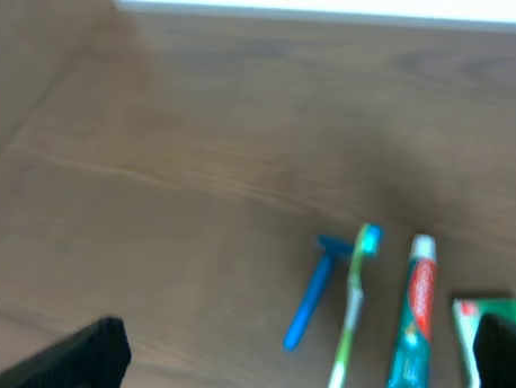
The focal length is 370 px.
Query: Should an alarm that triggers when the toothbrush located at x=371, y=231 is left of the gripper in the camera view stay silent?
Result: Yes.
Query: If the toothbrush located at x=371, y=231 were slid right in the camera's view with the gripper held still, would the two get closer?
Result: No.
